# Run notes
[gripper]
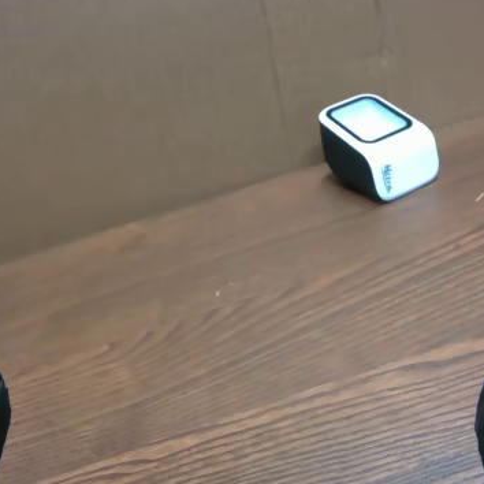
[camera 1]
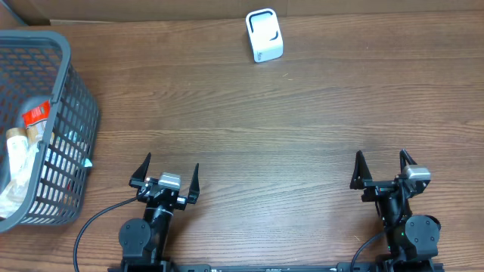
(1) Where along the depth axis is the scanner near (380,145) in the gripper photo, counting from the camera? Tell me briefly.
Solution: The depth of the scanner near (380,145) in the gripper photo is 47.1 cm.
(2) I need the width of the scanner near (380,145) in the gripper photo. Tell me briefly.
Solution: The width across the scanner near (380,145) in the gripper photo works out to 11.4 cm.
